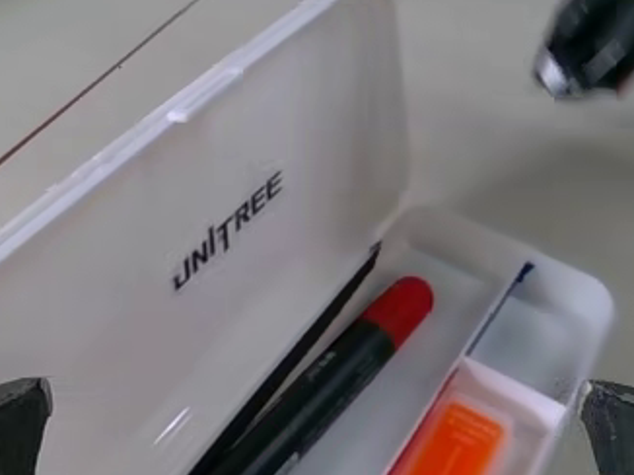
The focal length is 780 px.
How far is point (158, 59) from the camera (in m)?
0.378
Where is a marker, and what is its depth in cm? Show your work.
Location: (327, 386)
Opposite edges: (286, 392), (325, 430)
Apparent size = sqrt((325 - 286)^2 + (430 - 392)^2) = 54 px
Physical size: about 1.7 cm
Distance from the camera = focal length * physical size / apparent size = 780 * 1.7 / 54 = 24.6 cm
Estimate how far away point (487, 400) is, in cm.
25.5
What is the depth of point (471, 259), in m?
0.298
